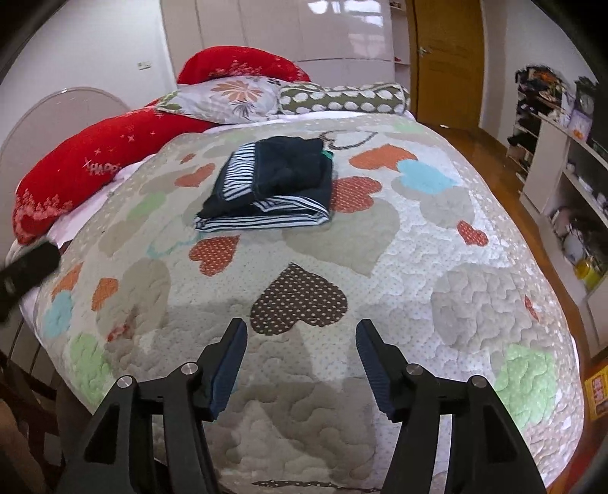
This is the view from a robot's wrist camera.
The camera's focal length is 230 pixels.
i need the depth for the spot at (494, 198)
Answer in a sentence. I'd say 27.2 centimeters.
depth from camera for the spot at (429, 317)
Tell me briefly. Approximately 16.0 centimeters.
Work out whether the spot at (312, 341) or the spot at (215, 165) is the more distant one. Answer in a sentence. The spot at (215, 165) sits farther back.
